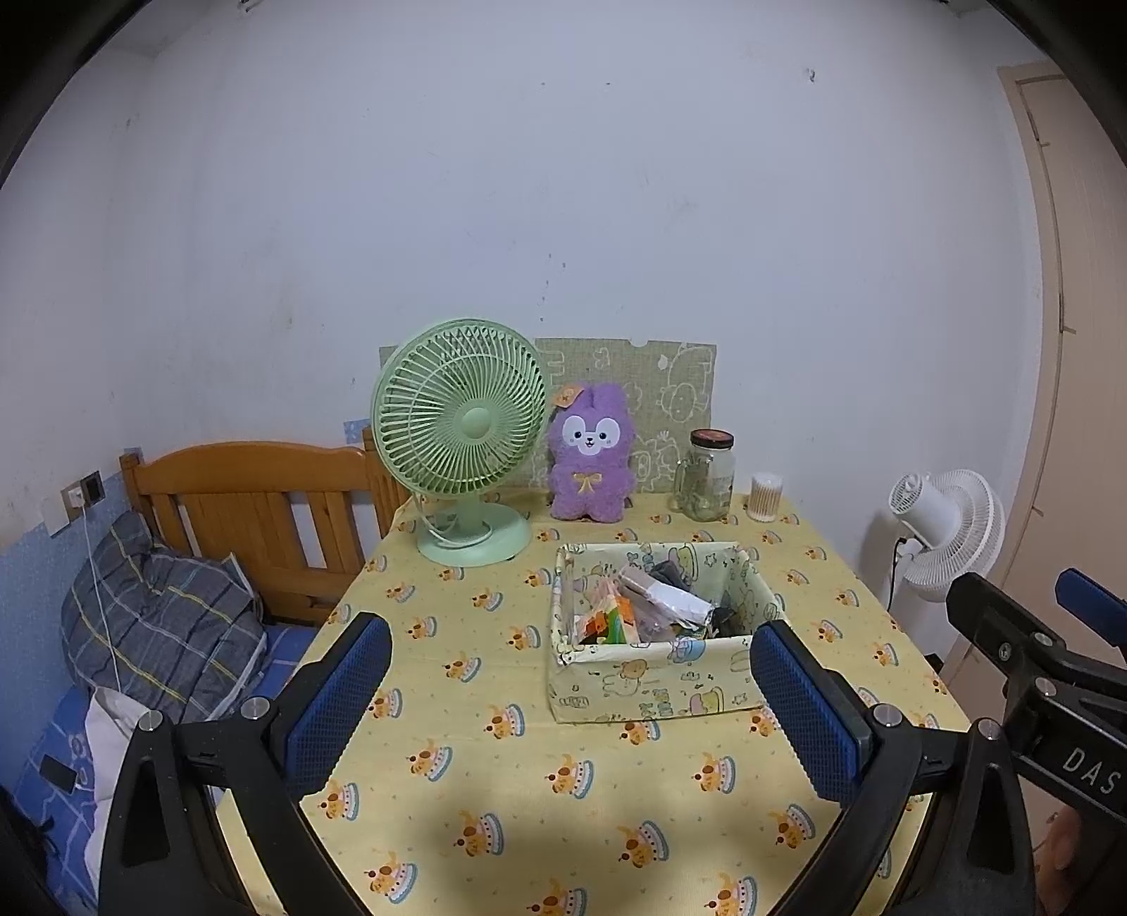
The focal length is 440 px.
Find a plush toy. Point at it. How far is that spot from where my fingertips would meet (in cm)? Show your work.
Where the fingertips would meet: pixel (567, 605), depth ~ 13.1 cm
Plush toy: pixel (592, 430), depth ~ 68.0 cm
Ahead = object depth - fingertip depth = 68.0 - 13.1 = 54.9 cm
Right of the fingertips ~ 3.8 cm
Down from the fingertips ~ -13.1 cm
Distance = sqrt(ahead**2 + right**2 + down**2) = sqrt(54.9**2 + 3.8**2 + (-13.1)**2) = 56.6 cm
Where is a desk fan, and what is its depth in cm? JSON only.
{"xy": [459, 402], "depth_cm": 45.6}
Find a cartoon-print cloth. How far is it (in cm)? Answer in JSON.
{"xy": [459, 802], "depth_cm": 26.4}
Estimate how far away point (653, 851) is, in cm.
22.5
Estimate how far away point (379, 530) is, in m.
0.81
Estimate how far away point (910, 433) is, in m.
0.75
